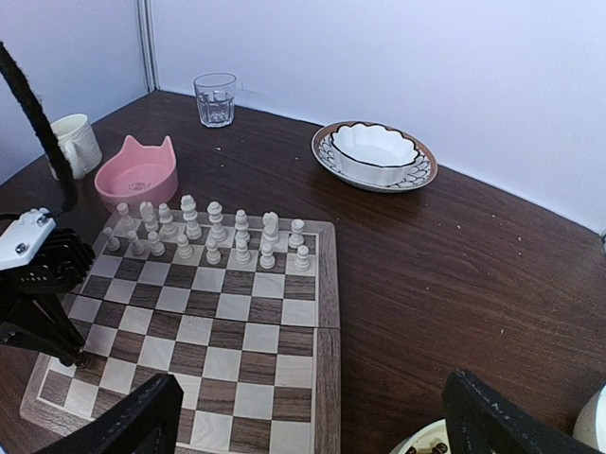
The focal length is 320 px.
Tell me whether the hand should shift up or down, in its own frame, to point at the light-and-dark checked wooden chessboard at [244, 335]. down
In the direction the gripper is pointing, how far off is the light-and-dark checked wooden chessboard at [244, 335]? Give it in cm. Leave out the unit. 14.5
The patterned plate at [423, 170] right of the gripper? yes
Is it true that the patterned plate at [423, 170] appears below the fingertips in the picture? no
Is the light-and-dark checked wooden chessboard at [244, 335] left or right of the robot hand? left
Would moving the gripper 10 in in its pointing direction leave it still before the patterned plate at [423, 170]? yes
